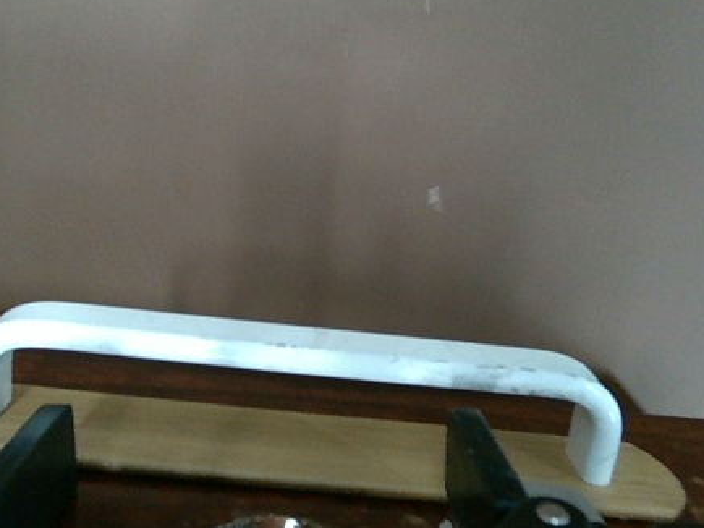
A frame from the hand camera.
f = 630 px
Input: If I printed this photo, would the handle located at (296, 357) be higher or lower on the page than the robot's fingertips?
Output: Higher
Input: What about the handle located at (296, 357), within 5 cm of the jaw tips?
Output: Yes
